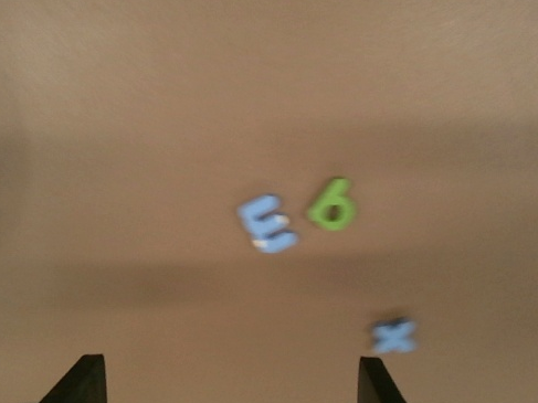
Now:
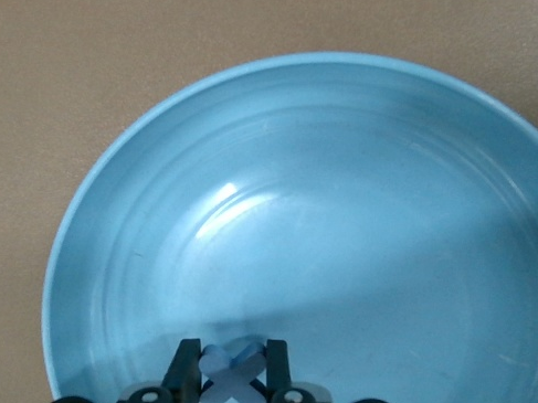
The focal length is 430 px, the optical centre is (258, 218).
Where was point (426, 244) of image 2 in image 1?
out of view
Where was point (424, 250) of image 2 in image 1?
out of view
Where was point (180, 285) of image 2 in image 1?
out of view
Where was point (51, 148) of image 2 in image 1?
out of view
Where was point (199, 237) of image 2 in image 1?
out of view
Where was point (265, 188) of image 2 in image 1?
out of view
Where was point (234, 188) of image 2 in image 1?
out of view
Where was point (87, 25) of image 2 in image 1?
out of view
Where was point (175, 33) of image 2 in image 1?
out of view
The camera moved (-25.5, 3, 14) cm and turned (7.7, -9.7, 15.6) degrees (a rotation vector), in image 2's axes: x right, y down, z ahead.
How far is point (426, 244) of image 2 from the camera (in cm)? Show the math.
In image 1: out of view, so can't triangulate
Depth ~ 15.9 cm
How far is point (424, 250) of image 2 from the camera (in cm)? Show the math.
In image 1: out of view, so can't triangulate
Depth ~ 15.9 cm
